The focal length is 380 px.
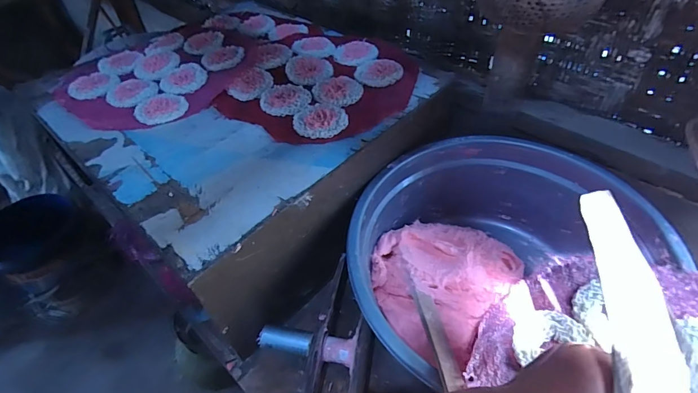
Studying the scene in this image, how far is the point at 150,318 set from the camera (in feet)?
4.584

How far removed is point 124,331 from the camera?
1401mm

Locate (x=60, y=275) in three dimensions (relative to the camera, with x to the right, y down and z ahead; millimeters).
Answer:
(-1015, 276, 1346)

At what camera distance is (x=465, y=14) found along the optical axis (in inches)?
30.47

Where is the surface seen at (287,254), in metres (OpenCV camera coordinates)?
(-0.084, 0.078, 0.519)

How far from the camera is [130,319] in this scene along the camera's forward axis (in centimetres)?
141.3

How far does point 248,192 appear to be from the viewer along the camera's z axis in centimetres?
49.1

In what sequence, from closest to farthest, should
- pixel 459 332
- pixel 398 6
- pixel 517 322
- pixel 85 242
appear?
pixel 517 322, pixel 459 332, pixel 398 6, pixel 85 242

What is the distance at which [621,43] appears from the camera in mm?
632

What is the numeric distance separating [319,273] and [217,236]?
0.219 meters

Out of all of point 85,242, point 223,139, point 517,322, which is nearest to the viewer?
point 517,322

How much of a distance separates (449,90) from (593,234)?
0.448 metres

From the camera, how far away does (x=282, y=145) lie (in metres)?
0.556

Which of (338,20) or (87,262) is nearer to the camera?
(338,20)

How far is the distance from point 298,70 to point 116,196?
0.348 m

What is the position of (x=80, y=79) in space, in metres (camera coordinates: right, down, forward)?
(-0.472, -0.204, 0.673)

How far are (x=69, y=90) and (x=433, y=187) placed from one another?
0.657m

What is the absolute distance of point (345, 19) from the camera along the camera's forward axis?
99.6cm

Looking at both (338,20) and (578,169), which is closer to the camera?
(578,169)

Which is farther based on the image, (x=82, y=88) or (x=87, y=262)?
(x=87, y=262)

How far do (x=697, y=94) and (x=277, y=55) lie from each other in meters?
0.688

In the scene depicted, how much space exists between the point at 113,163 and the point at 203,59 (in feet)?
0.885

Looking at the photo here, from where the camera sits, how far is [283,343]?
1.796 ft
